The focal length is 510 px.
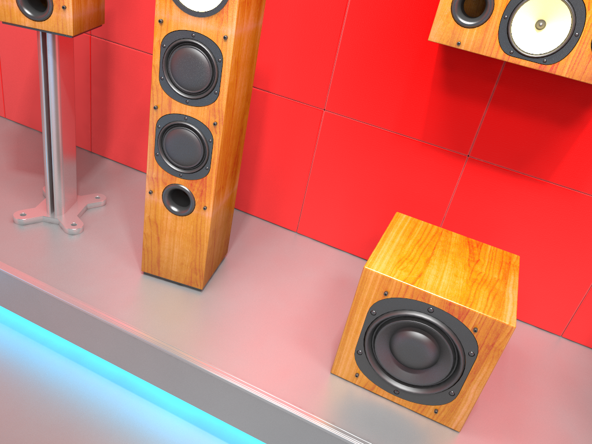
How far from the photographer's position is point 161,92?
1.31m

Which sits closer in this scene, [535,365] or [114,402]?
[114,402]

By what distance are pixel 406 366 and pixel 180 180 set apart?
2.54ft

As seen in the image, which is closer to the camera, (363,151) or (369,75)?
(369,75)

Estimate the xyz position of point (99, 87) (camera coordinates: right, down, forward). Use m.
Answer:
(-0.80, -0.55, 2.09)

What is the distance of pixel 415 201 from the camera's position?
69.1 inches

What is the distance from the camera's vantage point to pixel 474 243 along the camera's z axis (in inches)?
56.4

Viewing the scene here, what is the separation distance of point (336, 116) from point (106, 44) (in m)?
0.97

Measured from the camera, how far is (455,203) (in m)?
1.70

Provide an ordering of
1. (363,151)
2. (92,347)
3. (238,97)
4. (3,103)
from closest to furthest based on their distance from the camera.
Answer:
(238,97) < (92,347) < (363,151) < (3,103)

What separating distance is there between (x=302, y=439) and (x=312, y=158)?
0.96m

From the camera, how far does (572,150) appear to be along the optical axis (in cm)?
150

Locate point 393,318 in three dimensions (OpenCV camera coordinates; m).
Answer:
(0.24, 0.24, 1.25)

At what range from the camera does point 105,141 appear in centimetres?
220

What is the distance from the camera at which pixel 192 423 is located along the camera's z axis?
1468 mm

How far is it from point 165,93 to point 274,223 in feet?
2.71

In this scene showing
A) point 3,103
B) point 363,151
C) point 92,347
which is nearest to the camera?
point 92,347

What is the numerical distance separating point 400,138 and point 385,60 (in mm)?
252

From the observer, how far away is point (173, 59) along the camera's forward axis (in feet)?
4.13

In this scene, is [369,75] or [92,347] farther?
[369,75]

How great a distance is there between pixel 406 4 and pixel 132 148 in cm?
124

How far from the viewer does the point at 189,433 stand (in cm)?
144

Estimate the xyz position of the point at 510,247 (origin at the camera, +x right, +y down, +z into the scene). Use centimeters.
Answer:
(71, 8, 169)
